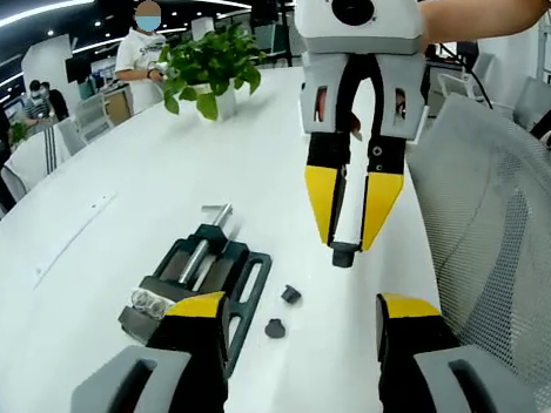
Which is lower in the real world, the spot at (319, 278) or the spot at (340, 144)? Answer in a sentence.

The one that's lower is the spot at (319, 278).

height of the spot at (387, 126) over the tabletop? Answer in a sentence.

Relative to the tabletop, the height of the spot at (387, 126) is 17 cm.

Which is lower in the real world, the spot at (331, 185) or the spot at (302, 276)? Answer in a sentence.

Of the spot at (331, 185) and the spot at (302, 276), the spot at (302, 276) is lower.

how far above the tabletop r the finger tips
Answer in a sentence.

The fingertips are 11 cm off the tabletop.

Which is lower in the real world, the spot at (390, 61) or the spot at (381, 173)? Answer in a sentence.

The one that's lower is the spot at (381, 173).

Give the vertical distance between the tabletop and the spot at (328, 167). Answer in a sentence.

Measured up from the tabletop, the spot at (328, 167) is at 15 cm.

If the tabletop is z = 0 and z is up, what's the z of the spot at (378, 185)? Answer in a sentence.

Relative to the tabletop, the height of the spot at (378, 185) is 14 cm.

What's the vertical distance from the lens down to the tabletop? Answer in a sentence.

The lens's height over the tabletop is 22 cm.

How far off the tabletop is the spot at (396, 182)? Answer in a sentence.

Measured up from the tabletop, the spot at (396, 182) is at 14 cm.

